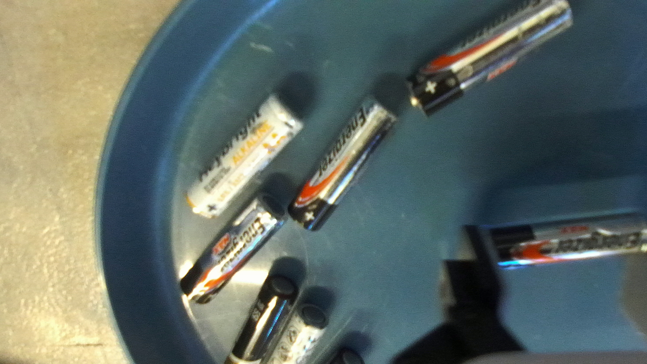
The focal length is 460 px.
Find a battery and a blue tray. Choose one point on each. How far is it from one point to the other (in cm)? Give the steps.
Battery: pixel (574, 240), depth ≈ 15.1 cm
Blue tray: pixel (132, 198), depth ≈ 15.7 cm
Gap across the image ≈ 15.0 cm
Depth gap = 15.7 - 15.1 = 0.6 cm
Distance = √(gap across the image² + depth gap²) = √(15.0² + 0.6²) = 15.0 cm
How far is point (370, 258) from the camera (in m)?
0.178
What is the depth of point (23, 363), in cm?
21.0
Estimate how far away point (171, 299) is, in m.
0.182
